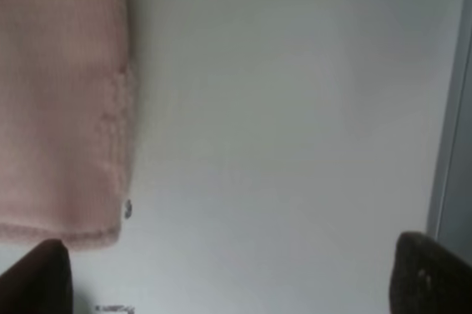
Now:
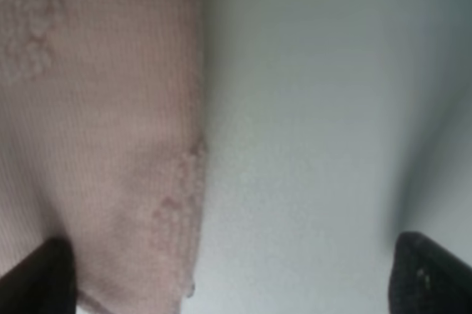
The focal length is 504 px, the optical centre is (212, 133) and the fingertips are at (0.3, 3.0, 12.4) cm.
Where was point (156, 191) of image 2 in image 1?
[94, 107]
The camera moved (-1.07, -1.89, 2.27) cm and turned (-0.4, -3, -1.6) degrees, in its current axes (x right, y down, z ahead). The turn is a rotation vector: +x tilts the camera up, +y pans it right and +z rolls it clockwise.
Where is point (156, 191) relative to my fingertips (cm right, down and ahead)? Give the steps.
In image 1: (94, 107)
Lens distortion: small
With the camera's turn undone = (94, 107) rotated by (0.4, 3, 1.6) degrees = (122, 101)
Disparity in y = 101 - 191 = -90 px
Pixels from centre = 101 - 133 = -32 px
Depth = (focal length · move down - pixels from centre · move ahead) / disparity = (504 · (-1.89) - (-32) · 2.27) / (-90) = (-952.56 - (-72.64)) / (-90) = -879.92 / (-90) = 9.8 cm
Right of the camera = (x - centre x) · depth / focal length = (156 - 212) · 9.8 / 504 = -1.1 cm
Down from the camera = (y - centre y) · depth / focal length = (191 - 133) · 9.8 / 504 = 1.1 cm
From the fingertips = (right, down, depth) - fingertips = (-1.1, 1.1, 9.8) - (0.3, 3.0, 12.4) = (-1.4, -1.9, -2.6) cm
Between the fingers? no
